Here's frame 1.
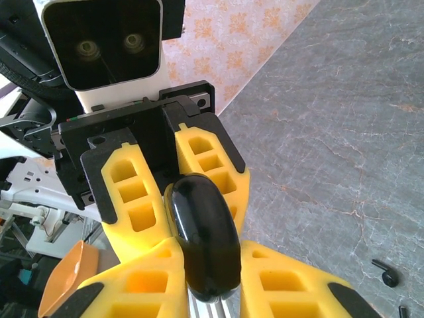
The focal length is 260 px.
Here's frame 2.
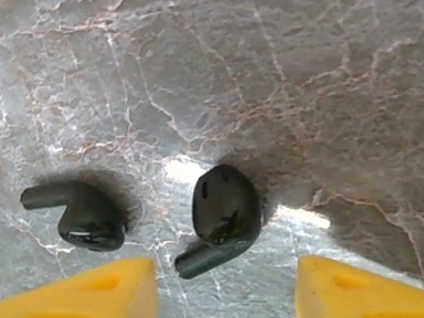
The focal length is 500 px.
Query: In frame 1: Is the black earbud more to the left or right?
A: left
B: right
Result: B: right
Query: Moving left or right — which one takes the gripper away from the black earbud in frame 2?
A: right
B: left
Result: A: right
